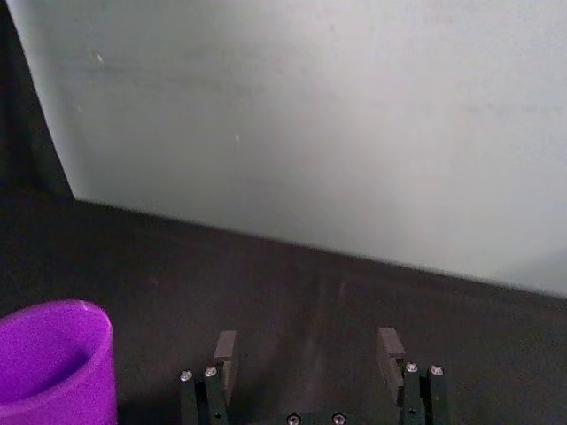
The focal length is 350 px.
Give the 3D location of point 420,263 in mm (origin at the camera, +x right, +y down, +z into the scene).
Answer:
(283, 104, 715)

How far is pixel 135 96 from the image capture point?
75.6 cm

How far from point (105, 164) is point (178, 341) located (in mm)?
707

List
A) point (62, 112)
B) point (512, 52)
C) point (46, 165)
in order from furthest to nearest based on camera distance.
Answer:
point (62, 112) → point (46, 165) → point (512, 52)

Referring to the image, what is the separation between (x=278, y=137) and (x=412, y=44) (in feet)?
0.930

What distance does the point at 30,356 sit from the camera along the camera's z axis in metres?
0.186

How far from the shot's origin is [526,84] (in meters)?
0.532

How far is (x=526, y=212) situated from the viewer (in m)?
0.610

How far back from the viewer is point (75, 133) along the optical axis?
0.852m

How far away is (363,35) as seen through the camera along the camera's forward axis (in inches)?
22.62

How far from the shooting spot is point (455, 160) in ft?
2.002

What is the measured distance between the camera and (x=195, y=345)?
0.292 meters

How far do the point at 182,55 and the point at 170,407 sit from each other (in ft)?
2.097

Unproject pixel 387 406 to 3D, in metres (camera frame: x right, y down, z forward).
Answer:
(0.075, 0.138, 0.247)

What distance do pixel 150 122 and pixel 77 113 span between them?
206 mm

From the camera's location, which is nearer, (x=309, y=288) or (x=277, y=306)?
(x=277, y=306)

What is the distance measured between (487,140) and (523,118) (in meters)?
0.058

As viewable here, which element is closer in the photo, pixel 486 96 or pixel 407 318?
pixel 407 318

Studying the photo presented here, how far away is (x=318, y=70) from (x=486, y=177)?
0.351 metres

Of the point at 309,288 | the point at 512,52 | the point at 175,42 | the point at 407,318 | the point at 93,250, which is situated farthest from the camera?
the point at 175,42

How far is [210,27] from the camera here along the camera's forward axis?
2.121 ft

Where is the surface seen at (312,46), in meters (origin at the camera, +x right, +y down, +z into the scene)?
(0.051, -0.291, 0.606)
